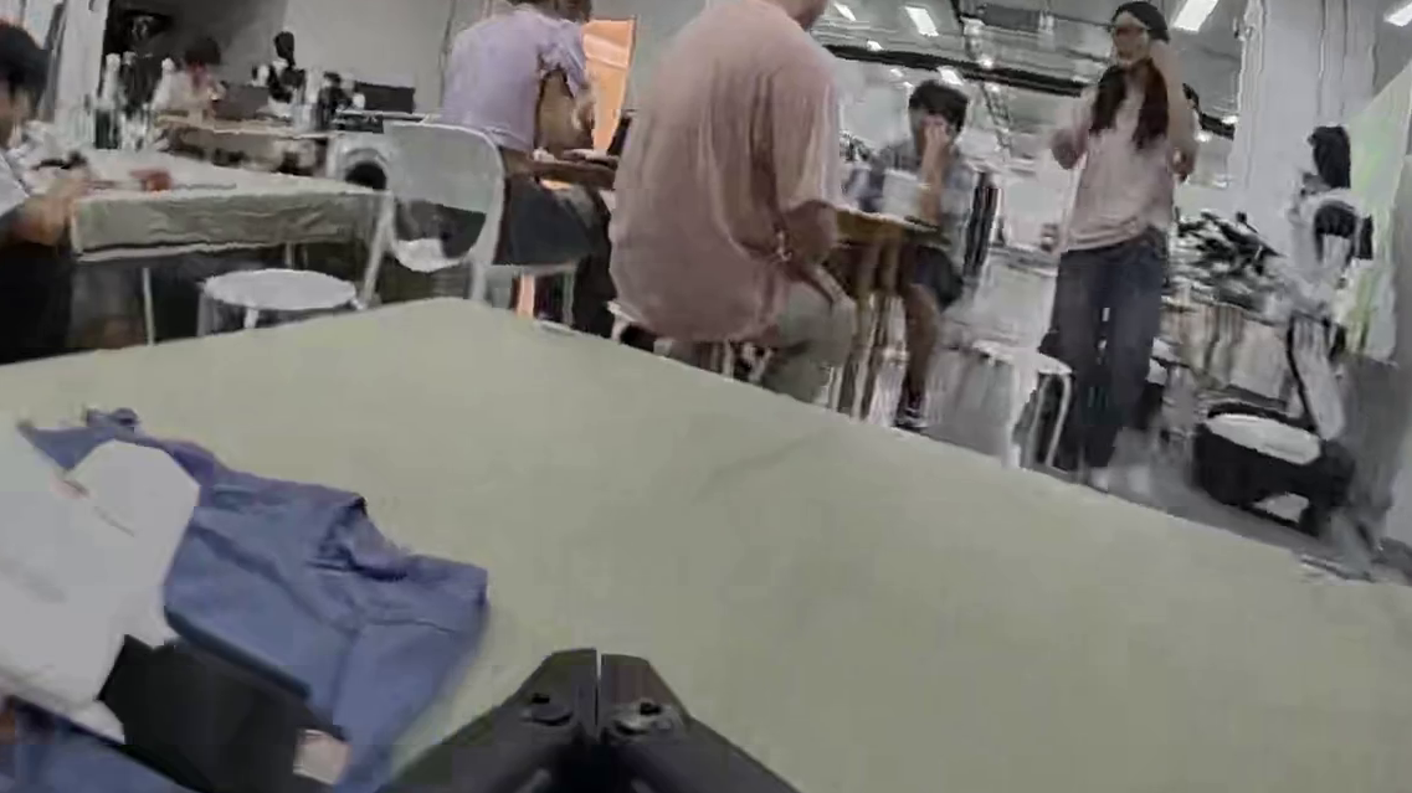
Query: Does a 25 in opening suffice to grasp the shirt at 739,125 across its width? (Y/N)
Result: Y
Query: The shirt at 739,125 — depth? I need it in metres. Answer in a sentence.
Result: The camera is separated from the shirt at 739,125 by 1.270 m.
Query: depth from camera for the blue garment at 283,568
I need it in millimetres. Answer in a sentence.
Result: The camera is separated from the blue garment at 283,568 by 414 mm.
